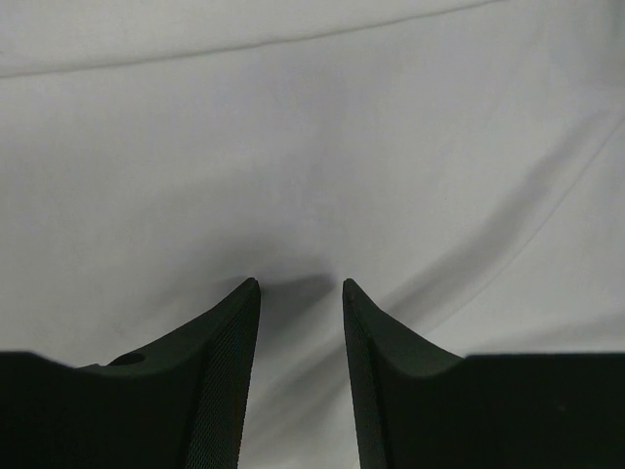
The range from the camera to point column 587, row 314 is 0.20 metres.
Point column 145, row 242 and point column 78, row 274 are 0.03 metres apart.
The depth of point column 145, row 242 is 0.14 metres.
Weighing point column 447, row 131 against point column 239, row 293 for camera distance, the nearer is point column 239, row 293.
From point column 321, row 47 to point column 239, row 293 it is 0.09 metres.
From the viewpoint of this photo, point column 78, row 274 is 0.14 metres away.
